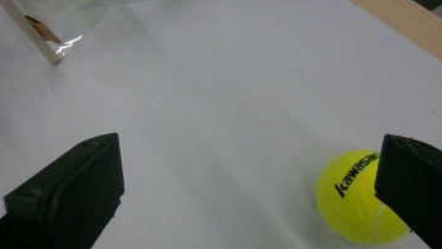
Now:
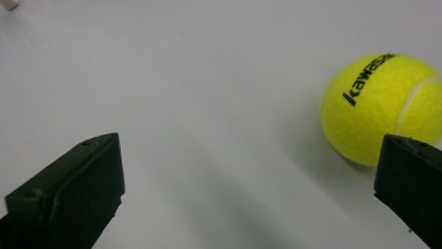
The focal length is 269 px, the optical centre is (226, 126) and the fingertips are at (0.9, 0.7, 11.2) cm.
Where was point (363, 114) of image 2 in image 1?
[349, 206]
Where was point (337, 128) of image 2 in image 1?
[329, 212]
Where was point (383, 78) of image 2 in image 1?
[366, 179]
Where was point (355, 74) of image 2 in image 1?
[345, 169]
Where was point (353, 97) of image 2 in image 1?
[343, 190]
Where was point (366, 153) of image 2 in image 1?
[351, 235]
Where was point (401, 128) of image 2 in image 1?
[378, 222]
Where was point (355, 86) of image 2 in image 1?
[344, 181]
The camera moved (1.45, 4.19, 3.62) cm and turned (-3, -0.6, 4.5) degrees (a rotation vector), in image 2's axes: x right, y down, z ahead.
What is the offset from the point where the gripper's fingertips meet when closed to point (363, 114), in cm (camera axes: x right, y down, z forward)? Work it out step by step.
Match in image 1: (349, 206)
Lens distortion: small
Corrected for the turn = (349, 206) rotated by (3, 0.6, -4.5) degrees = (356, 181)
Disparity in y = 181 − 114 = 67 px
Pixels from centre = 181 − 126 = 55 px
Depth = (focal length × move down − pixels from centre × move ahead) / disparity = (269 × 4.19 − 55 × 3.62) / 67 = (1127.11 − 199.1) / 67 = 928.01 / 67 = 13.9 cm
Right of the camera = (x − centre x) × depth / focal length = (363 − 226) × 13.9 / 269 = 7.1 cm
Down from the camera = (y − centre y) × depth / focal length = (114 − 126) × 13.9 / 269 = -0.6 cm
Offset = (right, down, depth) − fingertips = (7.1, -0.6, 13.9) − (0.9, 0.7, 11.2) = (6.2, -1.3, 2.7) cm
Would the fingertips close on that exact spot? no
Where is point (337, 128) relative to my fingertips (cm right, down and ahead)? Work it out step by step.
Match in image 1: (329, 212)
Lens distortion: small
Corrected for the turn = (329, 212) rotated by (3, 0.6, -4.5) degrees = (337, 189)
Disparity in y = 189 − 128 = 61 px
Pixels from centre = 189 − 126 = 63 px
Depth = (focal length × move down − pixels from centre × move ahead) / disparity = (269 × 4.19 − 63 × 3.62) / 61 = (1127.11 − 228.06) / 61 = 899.05 / 61 = 14.7 cm
Right of the camera = (x − centre x) × depth / focal length = (337 − 226) × 14.7 / 269 = 6.1 cm
Down from the camera = (y − centre y) × depth / focal length = (128 − 126) × 14.7 / 269 = 0.1 cm
Offset = (right, down, depth) − fingertips = (6.1, 0.1, 14.7) − (0.9, 0.7, 11.2) = (5.2, -0.6, 3.5) cm
Would the fingertips close on that exact spot? no
